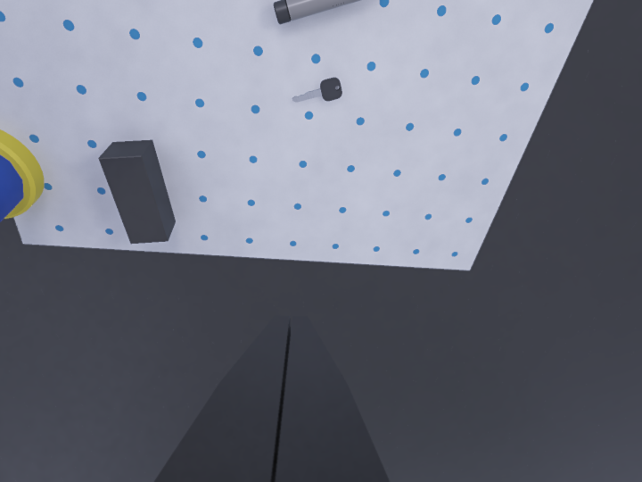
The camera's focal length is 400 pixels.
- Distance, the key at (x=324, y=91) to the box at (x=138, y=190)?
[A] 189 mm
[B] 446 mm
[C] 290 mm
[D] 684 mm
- A
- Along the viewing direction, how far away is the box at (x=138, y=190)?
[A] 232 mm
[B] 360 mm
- B
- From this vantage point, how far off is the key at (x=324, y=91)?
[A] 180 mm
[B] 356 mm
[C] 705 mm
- B
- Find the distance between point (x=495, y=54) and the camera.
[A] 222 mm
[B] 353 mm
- B
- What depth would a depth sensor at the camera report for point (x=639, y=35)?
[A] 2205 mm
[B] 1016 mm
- B
